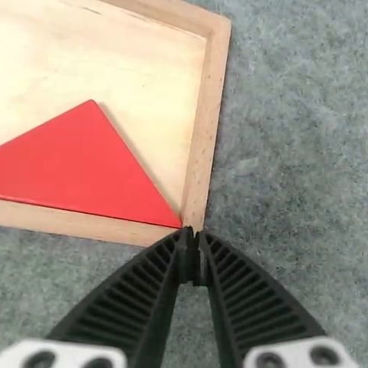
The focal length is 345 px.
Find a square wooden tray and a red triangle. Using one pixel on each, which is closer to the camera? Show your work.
Square wooden tray: pixel (209, 115), depth ≈ 17.7 cm
Red triangle: pixel (75, 164), depth ≈ 14.5 cm
Depths: 14.5 < 17.7
Answer: red triangle
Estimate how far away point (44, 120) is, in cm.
15.1
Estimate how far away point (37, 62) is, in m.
0.156
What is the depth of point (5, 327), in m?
0.133
